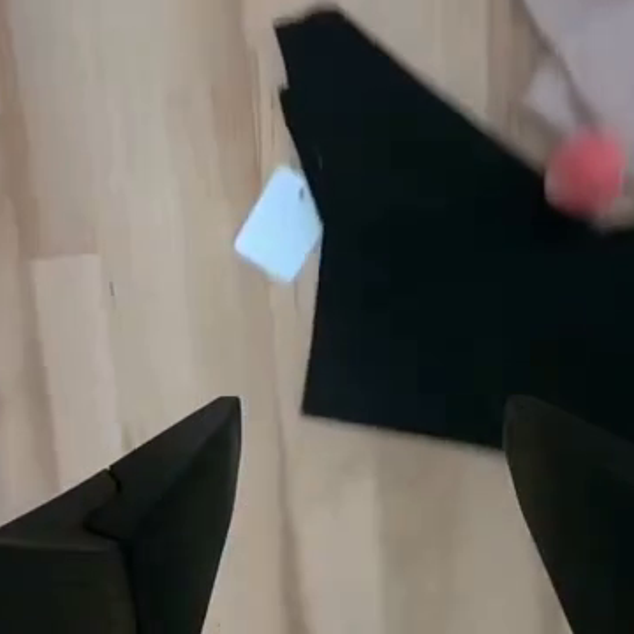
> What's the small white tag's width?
1.4 inches
